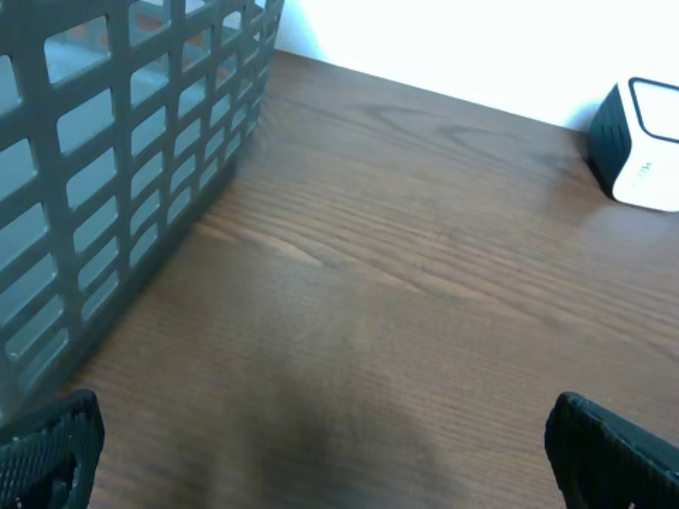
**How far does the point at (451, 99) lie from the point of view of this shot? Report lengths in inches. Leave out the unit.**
21.9

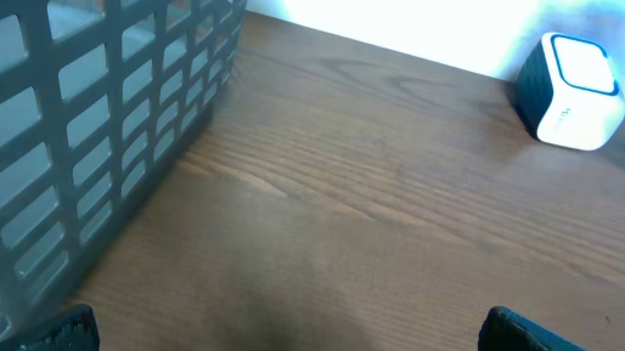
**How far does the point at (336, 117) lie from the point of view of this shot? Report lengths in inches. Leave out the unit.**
16.1

